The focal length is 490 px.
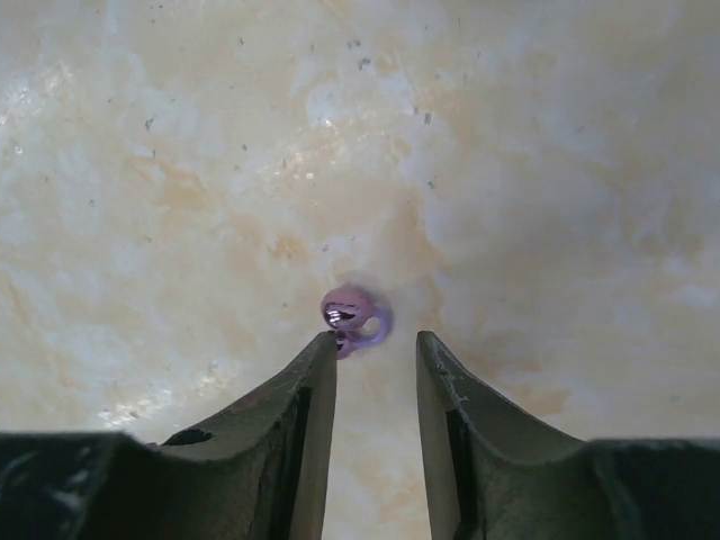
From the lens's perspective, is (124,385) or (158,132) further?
(124,385)

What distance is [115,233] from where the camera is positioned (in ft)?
0.696

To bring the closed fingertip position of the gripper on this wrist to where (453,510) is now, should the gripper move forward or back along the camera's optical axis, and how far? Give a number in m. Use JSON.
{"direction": "back", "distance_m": 0.081}

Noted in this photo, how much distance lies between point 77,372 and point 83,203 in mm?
87

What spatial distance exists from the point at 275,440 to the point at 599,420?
0.495 ft

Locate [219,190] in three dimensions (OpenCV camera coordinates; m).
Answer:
(-0.054, -0.031, 0.192)

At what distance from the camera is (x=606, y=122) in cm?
14.8

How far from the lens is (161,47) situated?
182 mm

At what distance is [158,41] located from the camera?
18.1cm

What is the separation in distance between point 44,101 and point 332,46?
0.124 meters

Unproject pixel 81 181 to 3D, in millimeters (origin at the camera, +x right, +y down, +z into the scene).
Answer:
(-116, -37, 209)

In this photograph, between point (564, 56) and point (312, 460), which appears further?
point (564, 56)

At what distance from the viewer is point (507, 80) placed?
15.3cm

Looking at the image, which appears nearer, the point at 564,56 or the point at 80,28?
the point at 564,56

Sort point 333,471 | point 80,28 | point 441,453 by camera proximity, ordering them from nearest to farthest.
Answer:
1. point 441,453
2. point 80,28
3. point 333,471

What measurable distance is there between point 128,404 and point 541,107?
0.224 meters

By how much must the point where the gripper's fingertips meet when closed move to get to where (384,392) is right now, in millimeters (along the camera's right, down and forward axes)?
(5, 29, 51)

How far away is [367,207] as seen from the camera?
178 millimetres

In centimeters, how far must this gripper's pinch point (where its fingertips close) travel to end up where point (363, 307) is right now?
4.0

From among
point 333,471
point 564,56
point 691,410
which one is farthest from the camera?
point 333,471

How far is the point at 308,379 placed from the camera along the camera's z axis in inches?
4.05

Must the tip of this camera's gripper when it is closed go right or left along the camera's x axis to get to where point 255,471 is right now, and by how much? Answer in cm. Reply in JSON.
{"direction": "left", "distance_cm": 1.7}

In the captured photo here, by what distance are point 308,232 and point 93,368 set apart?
13.5cm

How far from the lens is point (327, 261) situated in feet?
0.620

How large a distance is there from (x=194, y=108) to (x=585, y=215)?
0.146 metres

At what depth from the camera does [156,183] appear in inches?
7.84

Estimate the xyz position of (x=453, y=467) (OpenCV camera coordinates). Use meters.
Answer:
(0.013, 0.028, 0.068)
